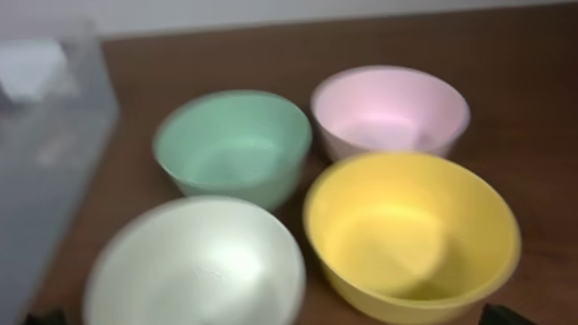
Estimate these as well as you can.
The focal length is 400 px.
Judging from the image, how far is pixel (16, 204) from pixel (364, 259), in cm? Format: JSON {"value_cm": 23.4}
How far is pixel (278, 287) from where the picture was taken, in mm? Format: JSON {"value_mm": 246}
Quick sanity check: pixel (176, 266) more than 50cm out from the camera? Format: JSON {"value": false}
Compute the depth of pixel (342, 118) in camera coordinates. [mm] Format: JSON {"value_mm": 384}
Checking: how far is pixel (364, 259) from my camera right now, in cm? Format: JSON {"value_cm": 27.4}
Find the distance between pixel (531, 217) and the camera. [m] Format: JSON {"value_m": 0.298}
